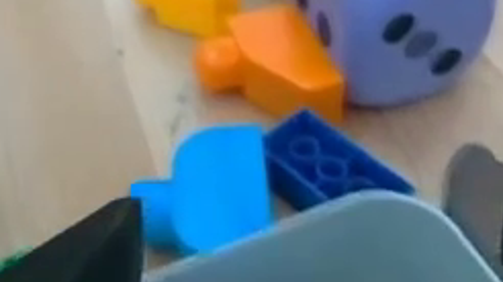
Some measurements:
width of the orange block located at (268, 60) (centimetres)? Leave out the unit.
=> 6.6
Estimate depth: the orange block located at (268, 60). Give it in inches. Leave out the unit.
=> 12.2
